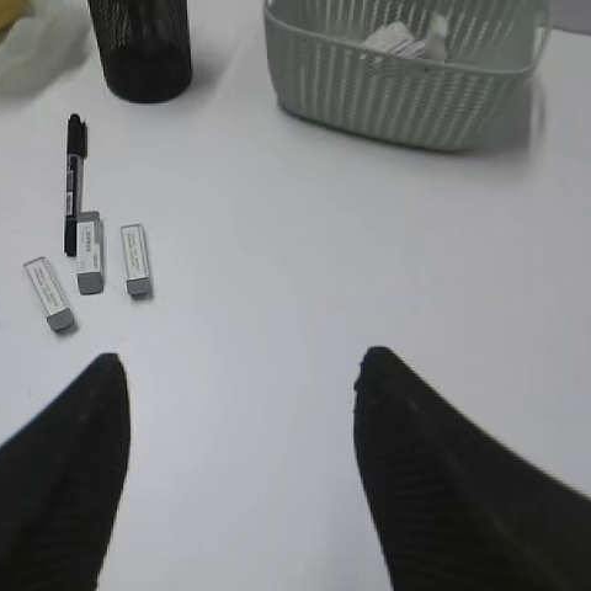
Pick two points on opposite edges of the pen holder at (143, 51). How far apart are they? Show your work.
Physical span ≈ 7.1 cm
Opposite edges: (100, 53), (189, 46)
Span in pixels = √((189 − 100)² + (53 − 46)²) = 89 px
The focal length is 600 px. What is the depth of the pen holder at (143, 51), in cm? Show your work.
Distance from the camera = focal length × physical span ÷ span in pixels = 600 × 7.1 ÷ 89 = 47.9 cm
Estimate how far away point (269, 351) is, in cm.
37.9
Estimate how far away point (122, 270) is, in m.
0.409
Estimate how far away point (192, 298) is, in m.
0.399
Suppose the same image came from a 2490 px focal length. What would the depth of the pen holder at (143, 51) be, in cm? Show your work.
Distance from the camera = focal length × physical span ÷ span in pixels = 2490 × 7.1 ÷ 89 = 198.6 cm
